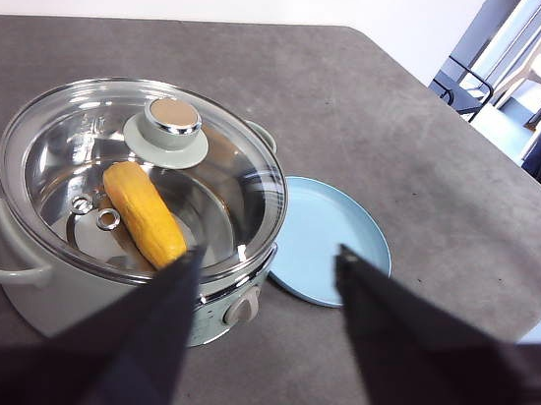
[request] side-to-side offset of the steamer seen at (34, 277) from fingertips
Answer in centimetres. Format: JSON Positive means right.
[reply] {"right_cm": -15.9}
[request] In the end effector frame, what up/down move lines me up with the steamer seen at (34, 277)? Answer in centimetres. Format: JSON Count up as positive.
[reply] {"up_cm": -10.4}
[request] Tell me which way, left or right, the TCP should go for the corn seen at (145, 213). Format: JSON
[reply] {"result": "left"}
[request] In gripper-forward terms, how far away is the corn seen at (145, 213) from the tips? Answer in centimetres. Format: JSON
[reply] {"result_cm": 26.1}
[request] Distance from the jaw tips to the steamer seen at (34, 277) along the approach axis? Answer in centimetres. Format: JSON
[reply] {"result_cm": 14.5}
